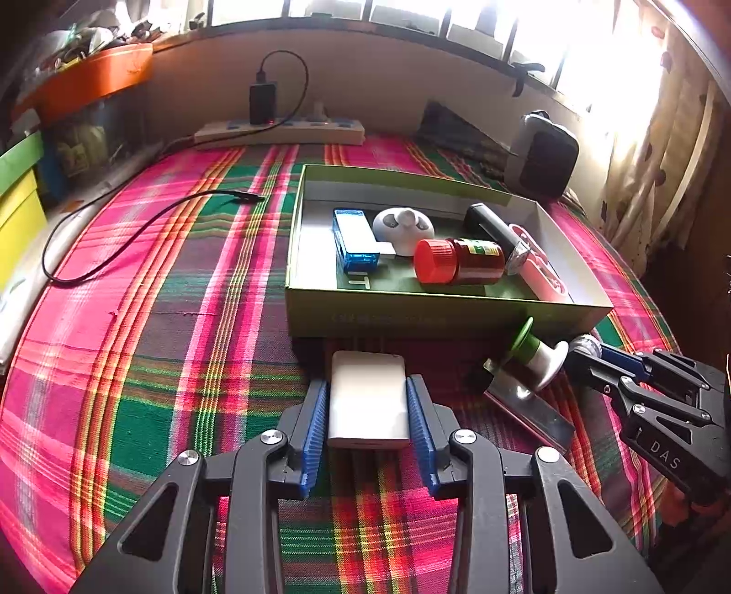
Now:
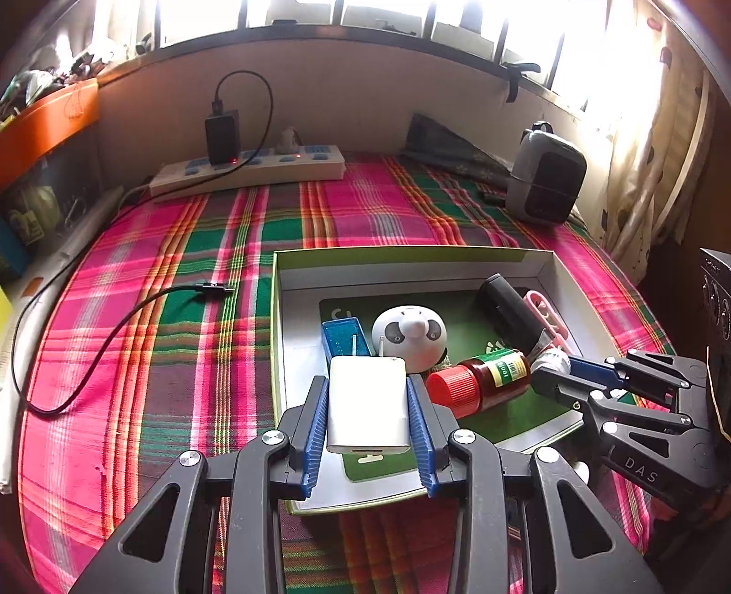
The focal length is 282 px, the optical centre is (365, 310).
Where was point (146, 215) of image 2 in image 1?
[189, 156]
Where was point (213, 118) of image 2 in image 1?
[257, 85]
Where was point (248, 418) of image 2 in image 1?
[263, 270]
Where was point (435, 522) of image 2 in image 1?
[417, 370]
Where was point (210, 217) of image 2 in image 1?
[247, 159]
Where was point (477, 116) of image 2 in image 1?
[485, 107]
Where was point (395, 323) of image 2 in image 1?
[392, 215]
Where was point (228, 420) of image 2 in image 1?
[246, 271]
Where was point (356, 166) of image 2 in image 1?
[375, 138]
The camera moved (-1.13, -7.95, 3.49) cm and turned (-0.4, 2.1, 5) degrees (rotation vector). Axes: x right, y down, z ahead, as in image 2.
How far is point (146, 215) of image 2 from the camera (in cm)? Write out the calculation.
Same point in image 1: (189, 156)
Lens distortion: too large to triangulate
Depth ≈ 24.9 cm
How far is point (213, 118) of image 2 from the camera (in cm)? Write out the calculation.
Same point in image 1: (257, 85)
Lens distortion: too large to triangulate
Depth ≈ 23.9 cm
